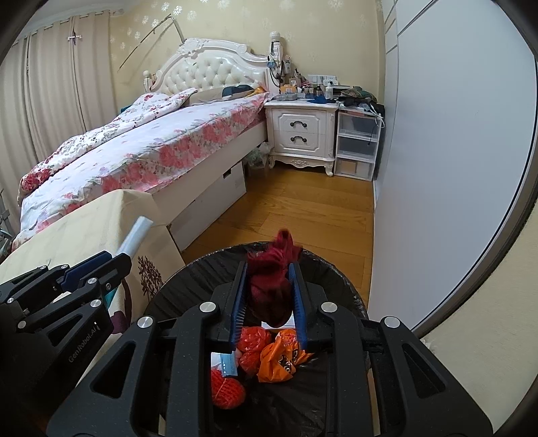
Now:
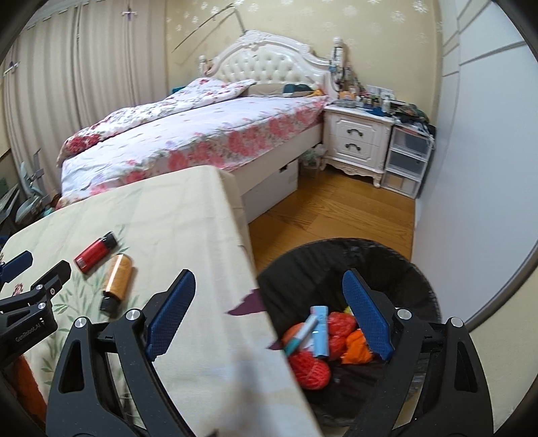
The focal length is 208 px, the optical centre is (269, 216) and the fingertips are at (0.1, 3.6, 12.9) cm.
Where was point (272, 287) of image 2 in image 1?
[170, 305]
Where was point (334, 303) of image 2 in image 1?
[246, 316]
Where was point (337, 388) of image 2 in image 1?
[255, 408]
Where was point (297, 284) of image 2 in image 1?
[197, 300]
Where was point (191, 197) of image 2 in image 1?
[96, 225]
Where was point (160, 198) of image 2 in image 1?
[76, 229]
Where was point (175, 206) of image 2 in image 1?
[84, 236]
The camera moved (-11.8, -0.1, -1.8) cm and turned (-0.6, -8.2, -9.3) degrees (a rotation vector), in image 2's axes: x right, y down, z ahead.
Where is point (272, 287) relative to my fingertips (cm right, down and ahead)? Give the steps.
Match in image 1: (170, 305)
Lens distortion: too large to triangulate
Depth by eye ~ 27.2 cm
Right of the camera ~ 0.3 cm
Down from the camera ~ 9.7 cm
Offset = (right, down, depth) - fingertips = (0.3, 9.7, 27.2) - (0.1, 3.6, 12.9) = (0.2, 6.1, 14.3) cm
Would closing now pinch that exact spot? no
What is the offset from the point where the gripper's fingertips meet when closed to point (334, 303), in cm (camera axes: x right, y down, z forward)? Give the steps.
Match in image 1: (246, 316)
Lens distortion: too large to triangulate
Depth by eye ~ 30.0 cm
Right of the camera ~ 10.2 cm
Down from the camera ~ 13.9 cm
Offset = (right, down, depth) - fingertips = (10.2, 13.9, 30.0) - (0.1, 3.6, 12.9) = (10.1, 10.3, 17.1) cm
Would closing now pinch that exact spot? no
